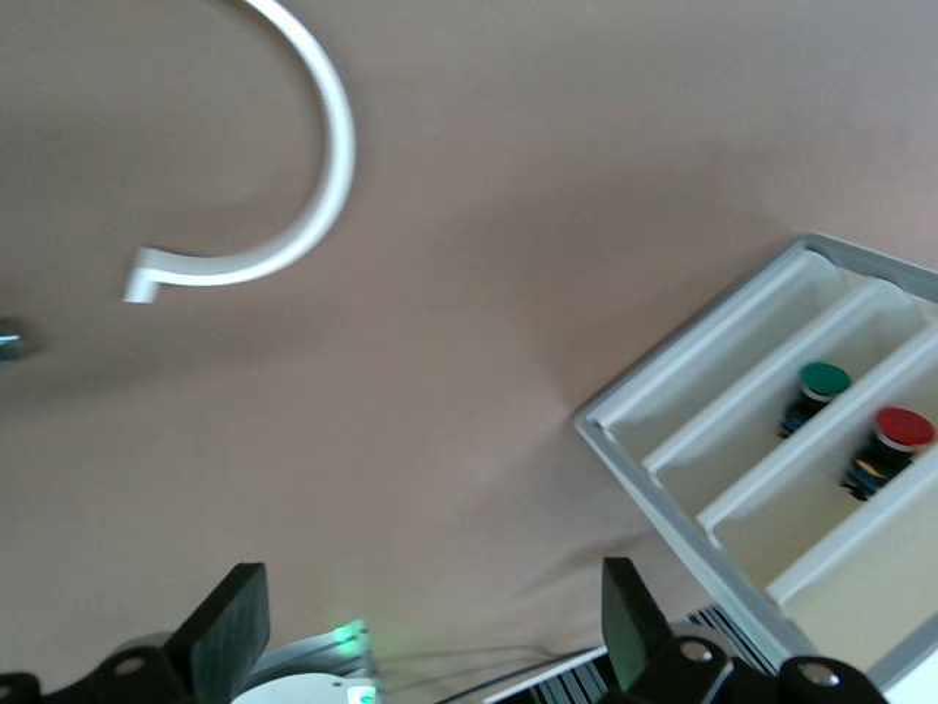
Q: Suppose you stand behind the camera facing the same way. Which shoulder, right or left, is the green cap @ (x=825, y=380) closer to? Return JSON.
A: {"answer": "right"}
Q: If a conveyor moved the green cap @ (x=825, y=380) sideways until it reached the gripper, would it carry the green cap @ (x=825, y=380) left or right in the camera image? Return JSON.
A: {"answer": "left"}
